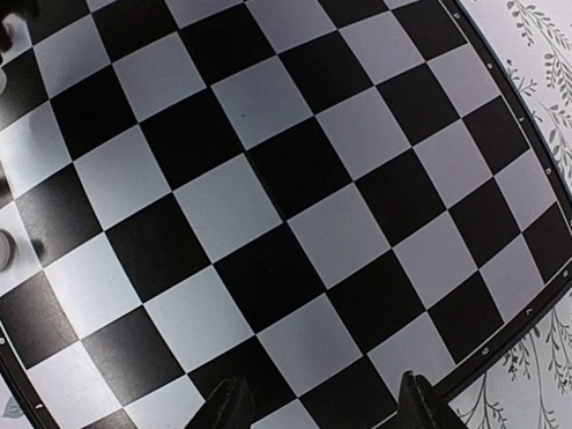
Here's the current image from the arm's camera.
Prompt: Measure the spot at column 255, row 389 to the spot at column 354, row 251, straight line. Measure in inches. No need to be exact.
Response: 3 in

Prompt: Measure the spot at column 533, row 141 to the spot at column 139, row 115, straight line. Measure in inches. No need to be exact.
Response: 7 in

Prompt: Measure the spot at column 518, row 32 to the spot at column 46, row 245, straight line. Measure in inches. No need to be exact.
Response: 11 in

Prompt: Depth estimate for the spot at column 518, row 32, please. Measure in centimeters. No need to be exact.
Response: 20 cm

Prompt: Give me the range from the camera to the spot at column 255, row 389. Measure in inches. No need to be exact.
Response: 6 in

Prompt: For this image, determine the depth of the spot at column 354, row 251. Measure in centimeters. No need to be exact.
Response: 15 cm

